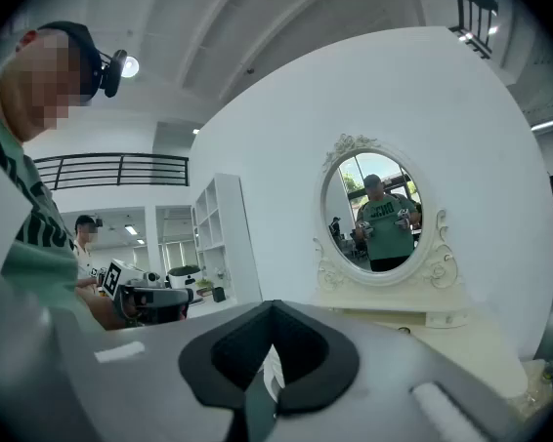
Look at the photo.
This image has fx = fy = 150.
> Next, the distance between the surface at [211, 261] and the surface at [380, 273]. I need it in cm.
About 156 centimetres
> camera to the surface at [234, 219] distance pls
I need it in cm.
About 124 centimetres
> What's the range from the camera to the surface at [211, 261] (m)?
About 1.54 metres
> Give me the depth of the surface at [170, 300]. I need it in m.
About 0.18 metres
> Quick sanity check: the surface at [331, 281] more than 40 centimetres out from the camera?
Yes
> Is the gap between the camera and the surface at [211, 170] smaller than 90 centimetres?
No
